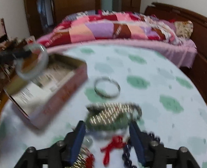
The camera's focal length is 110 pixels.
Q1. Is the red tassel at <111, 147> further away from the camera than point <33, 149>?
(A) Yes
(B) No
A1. A

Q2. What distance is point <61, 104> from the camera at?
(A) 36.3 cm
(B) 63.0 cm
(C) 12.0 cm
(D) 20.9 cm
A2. D

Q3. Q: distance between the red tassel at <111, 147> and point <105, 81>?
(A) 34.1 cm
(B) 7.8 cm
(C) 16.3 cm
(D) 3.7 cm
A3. C

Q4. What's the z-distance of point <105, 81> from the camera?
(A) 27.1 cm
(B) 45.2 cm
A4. A

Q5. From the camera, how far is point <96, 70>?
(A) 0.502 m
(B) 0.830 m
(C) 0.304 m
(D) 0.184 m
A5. C

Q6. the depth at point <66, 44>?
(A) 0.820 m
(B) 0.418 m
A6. A

